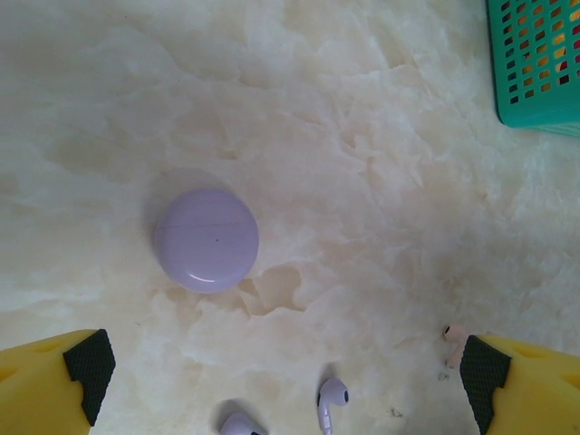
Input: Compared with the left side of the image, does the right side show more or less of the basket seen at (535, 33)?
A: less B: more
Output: B
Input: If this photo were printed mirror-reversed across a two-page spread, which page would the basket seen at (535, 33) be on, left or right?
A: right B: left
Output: B
